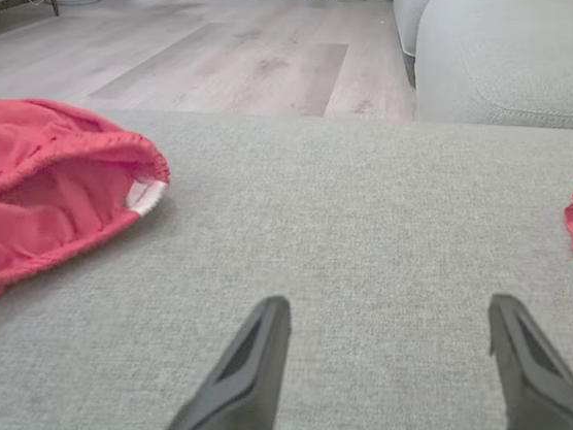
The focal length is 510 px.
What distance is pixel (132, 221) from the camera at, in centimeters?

25.6

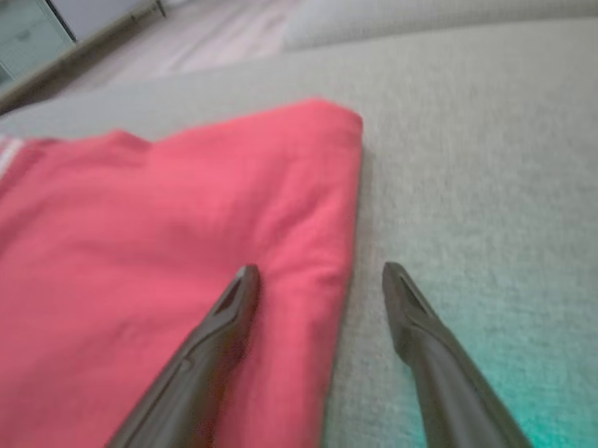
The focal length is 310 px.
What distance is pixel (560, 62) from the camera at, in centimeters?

16.8

